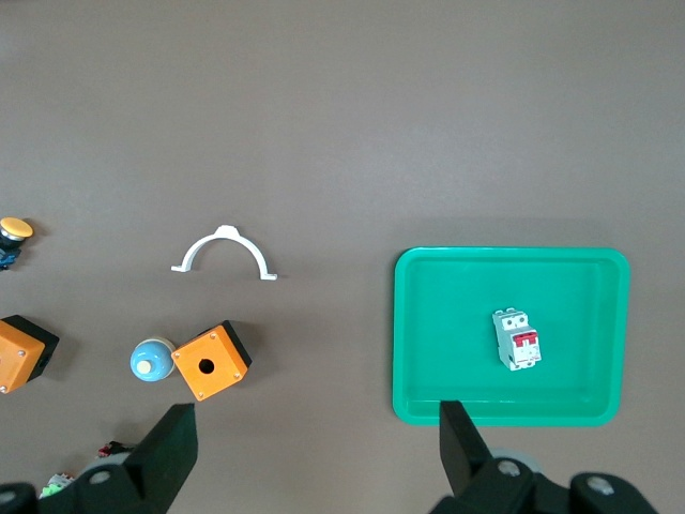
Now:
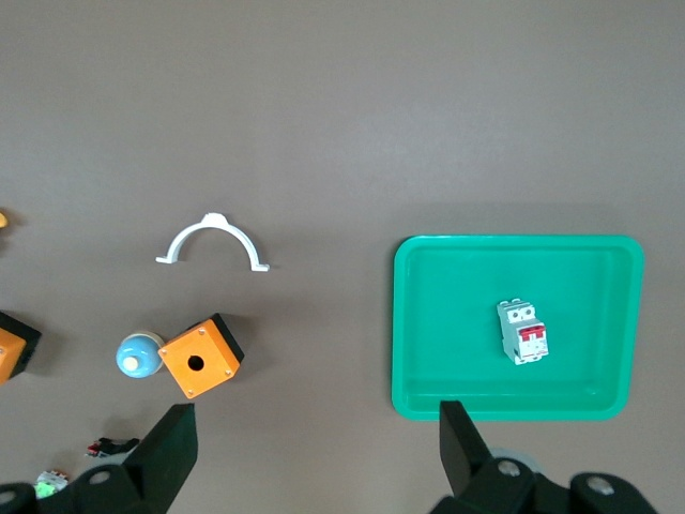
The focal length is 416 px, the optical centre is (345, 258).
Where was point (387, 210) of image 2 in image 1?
[389, 223]
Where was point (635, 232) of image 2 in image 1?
[621, 246]
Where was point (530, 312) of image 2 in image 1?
[523, 319]
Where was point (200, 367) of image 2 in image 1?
[210, 371]
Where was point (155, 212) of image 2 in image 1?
[171, 224]
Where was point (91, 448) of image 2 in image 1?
[102, 450]
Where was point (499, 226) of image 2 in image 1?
[493, 239]
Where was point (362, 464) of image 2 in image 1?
[363, 469]
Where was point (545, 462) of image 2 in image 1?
[544, 464]
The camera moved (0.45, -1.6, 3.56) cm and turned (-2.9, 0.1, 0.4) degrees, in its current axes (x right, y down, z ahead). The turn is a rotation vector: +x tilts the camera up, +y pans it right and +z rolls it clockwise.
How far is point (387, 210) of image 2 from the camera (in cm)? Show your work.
Same point in image 1: (389, 223)
Lens distortion: small
With the camera's turn undone = (389, 223) rotated by (2.9, -0.1, -0.4) degrees = (388, 201)
Parallax in y = 201 - 210 = -9 px, too small to triangulate
Depth by eye ≈ 56.3 cm
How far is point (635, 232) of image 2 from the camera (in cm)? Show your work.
Same point in image 1: (621, 246)
Lens distortion: small
With the camera's turn undone = (621, 246) rotated by (2.9, -0.1, -0.4) degrees = (621, 223)
Parallax in x = 621 - 635 = -14 px
Pixels from centre = 621 - 345 = 276 px
Depth = (focal length * move right - pixels from centre * move ahead) / parallax = (416 * 0.45 - 276 * 3.56) / (-14) = (187.2 - 982.56) / (-14) = -795.36 / (-14) = 56.8 cm
